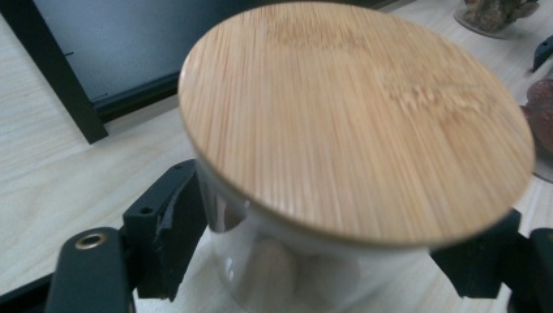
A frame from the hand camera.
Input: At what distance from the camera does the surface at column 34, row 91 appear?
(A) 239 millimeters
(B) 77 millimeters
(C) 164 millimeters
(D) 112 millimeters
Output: C
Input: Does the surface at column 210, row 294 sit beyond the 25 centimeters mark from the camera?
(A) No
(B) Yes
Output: A
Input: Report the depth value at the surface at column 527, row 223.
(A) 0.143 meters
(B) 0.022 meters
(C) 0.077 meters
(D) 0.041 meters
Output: A
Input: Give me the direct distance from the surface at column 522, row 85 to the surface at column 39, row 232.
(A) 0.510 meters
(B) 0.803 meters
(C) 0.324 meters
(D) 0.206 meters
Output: C
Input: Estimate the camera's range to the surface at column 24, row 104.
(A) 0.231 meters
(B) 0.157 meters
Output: B
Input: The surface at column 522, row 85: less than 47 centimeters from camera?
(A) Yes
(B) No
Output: A
